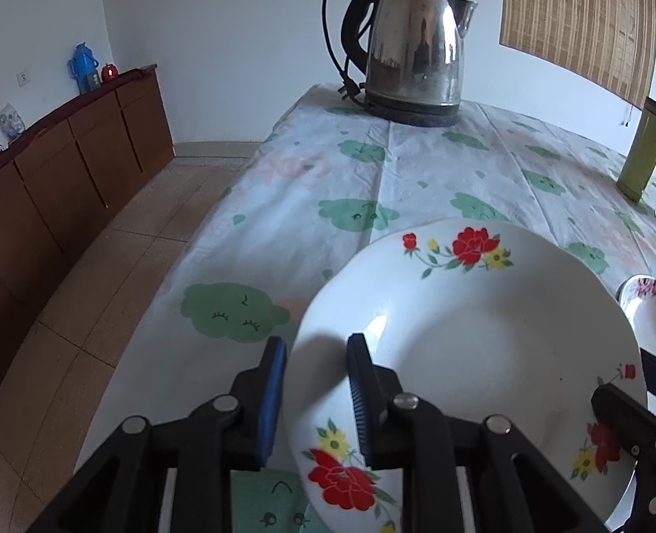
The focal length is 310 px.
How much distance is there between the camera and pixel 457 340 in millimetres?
140

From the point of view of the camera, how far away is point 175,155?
80.33 inches

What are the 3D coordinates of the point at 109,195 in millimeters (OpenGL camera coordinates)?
(-1322, 432, -1485)

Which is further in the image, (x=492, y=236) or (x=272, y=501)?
(x=492, y=236)

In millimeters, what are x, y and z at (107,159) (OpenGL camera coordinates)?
(-1304, 639, -1398)

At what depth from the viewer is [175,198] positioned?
168.3 cm

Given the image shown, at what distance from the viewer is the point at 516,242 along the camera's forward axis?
0.487 ft

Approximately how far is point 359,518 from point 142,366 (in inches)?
5.86

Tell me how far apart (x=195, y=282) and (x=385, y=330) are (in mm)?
134

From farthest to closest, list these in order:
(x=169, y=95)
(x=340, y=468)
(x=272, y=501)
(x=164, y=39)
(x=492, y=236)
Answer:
(x=169, y=95), (x=164, y=39), (x=492, y=236), (x=272, y=501), (x=340, y=468)

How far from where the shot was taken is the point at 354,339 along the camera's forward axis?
114mm

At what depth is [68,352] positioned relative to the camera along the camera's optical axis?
958mm

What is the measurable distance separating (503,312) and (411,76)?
37.2cm

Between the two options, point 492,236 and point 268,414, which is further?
point 492,236

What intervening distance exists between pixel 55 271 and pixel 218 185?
1.12 metres

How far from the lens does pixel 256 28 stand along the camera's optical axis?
4.298 feet

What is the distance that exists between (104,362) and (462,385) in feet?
4.31

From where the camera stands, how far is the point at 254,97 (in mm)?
1644

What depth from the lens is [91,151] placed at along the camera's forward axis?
1.26 metres

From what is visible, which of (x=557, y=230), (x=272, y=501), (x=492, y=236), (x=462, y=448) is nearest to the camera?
(x=462, y=448)

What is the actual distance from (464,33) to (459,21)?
2.6cm

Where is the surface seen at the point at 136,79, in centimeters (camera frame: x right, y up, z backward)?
(-121.0, 120.2, -141.3)

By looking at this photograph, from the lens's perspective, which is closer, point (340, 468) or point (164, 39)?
point (340, 468)
